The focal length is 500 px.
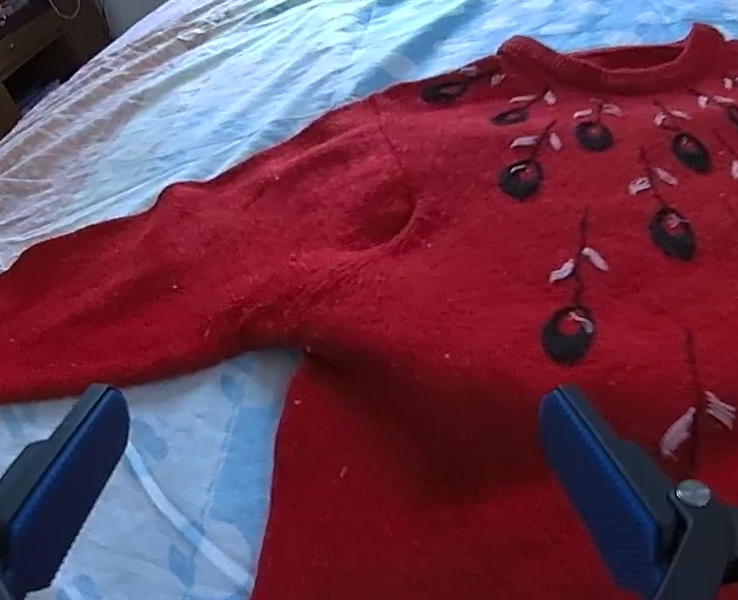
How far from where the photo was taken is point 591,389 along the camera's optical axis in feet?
0.442

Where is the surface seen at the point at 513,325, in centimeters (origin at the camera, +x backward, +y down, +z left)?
(-15.7, 0.9, -4.7)

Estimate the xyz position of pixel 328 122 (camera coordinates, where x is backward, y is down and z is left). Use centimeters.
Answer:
(-28.6, -10.8, 2.4)

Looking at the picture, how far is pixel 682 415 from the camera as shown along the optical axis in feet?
0.397

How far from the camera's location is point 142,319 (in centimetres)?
21.3

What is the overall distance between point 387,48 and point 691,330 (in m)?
0.308

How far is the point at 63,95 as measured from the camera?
538 mm

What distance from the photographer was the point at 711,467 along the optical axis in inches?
4.31

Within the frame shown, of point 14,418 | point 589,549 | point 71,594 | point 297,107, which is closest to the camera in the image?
point 589,549

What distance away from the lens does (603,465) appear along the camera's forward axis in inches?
3.25

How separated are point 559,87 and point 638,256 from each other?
0.145 m

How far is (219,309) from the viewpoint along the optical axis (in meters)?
0.199

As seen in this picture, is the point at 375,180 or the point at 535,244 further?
the point at 375,180

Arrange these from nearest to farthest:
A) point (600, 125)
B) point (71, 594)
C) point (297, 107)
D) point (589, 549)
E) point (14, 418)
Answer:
point (589, 549)
point (71, 594)
point (14, 418)
point (600, 125)
point (297, 107)

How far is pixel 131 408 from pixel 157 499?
0.047 meters

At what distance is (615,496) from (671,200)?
0.506 feet

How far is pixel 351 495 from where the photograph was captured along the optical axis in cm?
13.7

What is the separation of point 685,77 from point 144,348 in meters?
0.332

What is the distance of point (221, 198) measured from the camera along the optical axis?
267 mm

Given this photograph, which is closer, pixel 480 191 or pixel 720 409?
pixel 720 409

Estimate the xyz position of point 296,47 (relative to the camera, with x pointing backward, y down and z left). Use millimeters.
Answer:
(-420, -239, 66)

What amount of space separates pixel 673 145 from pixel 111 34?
2.522 metres
